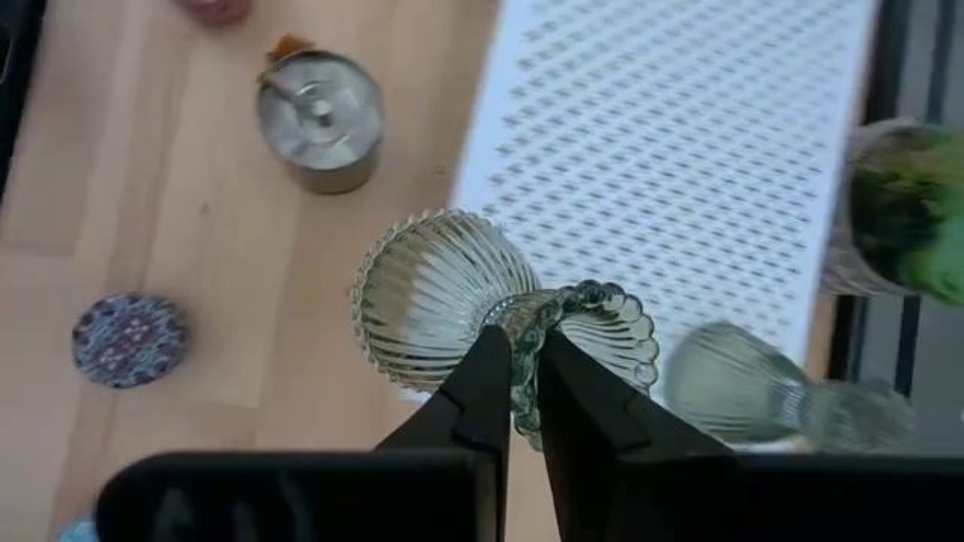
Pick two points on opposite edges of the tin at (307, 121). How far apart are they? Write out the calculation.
Real size ≈ 7.3 cm
Edge pixels: (259, 121), (383, 121)
Size in pixels = 383 − 259 = 124 px
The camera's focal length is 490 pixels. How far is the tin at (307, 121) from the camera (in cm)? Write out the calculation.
Distance = focal length × real size / size in pixels = 490 × 7.3 / 124 = 28.8 cm
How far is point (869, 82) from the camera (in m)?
0.49
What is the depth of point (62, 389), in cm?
34.2
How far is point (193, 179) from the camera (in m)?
0.36
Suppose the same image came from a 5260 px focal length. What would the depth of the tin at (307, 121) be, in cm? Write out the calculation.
Distance = focal length × real size / size in pixels = 5260 × 7.3 / 124 = 309.7 cm
